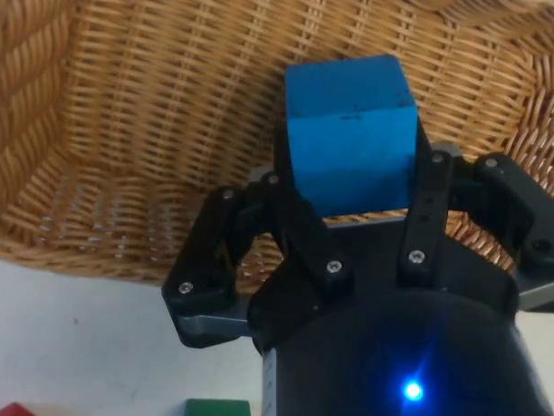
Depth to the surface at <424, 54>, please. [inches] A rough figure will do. Approx. 11in.
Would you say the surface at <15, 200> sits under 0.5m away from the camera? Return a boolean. True
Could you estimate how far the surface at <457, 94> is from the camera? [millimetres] Approx. 301mm.
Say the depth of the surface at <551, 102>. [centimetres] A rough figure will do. Approx. 30cm.
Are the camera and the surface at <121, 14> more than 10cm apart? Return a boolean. True
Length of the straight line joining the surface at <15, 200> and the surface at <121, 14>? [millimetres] Approx. 97mm.
